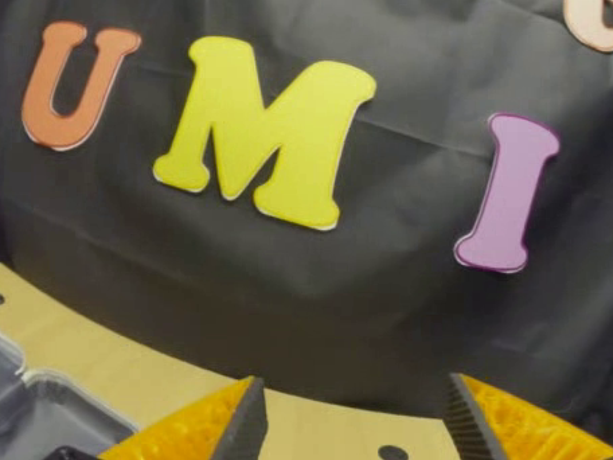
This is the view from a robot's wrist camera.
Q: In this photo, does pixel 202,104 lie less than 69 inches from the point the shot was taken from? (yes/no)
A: Yes.
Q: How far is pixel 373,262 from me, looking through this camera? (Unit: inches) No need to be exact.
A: Looks like 31 inches.
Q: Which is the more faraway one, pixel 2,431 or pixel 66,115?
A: I think pixel 66,115.
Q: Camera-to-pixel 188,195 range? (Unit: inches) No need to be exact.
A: About 31 inches.
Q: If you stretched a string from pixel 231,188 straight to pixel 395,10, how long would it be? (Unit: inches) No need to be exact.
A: I get 19 inches.
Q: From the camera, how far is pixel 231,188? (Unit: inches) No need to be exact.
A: Looks like 31 inches.
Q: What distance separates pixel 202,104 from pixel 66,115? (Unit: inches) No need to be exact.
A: roughly 11 inches
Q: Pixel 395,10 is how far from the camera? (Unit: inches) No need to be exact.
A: It's roughly 29 inches from the lens.
